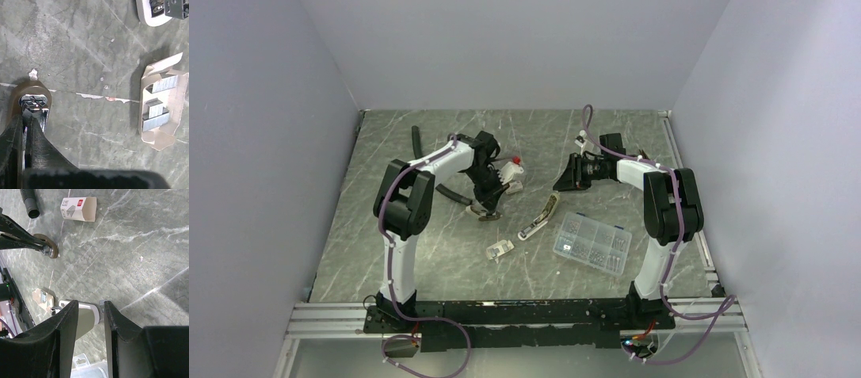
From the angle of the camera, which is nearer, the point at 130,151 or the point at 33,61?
the point at 33,61

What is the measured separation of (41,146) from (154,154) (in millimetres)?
195

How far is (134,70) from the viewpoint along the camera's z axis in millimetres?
198

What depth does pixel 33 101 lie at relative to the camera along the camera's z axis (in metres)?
0.155

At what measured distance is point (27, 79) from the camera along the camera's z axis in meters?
0.152

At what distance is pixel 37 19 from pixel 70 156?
11.8cm

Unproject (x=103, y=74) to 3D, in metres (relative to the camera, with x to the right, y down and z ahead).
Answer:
(0.006, -0.015, 0.184)

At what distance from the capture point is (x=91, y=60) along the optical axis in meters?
0.172

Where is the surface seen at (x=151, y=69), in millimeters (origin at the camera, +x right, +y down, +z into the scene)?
(42, -19, 197)

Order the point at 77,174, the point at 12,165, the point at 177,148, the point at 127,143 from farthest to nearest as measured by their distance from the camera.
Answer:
the point at 177,148
the point at 127,143
the point at 12,165
the point at 77,174

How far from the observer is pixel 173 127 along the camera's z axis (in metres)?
0.237

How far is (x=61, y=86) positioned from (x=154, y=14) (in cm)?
7.7

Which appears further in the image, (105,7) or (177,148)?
(177,148)

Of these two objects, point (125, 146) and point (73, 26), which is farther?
point (125, 146)

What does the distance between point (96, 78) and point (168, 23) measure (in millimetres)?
68

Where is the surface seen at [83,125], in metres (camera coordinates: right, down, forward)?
(-0.010, 0.025, 0.197)

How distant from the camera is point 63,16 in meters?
0.147

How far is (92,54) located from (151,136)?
102 millimetres

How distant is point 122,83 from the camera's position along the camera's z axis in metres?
0.198

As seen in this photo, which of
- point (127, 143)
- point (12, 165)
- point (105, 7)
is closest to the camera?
point (12, 165)

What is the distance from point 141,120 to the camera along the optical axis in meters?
0.220

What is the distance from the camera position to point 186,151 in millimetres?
296
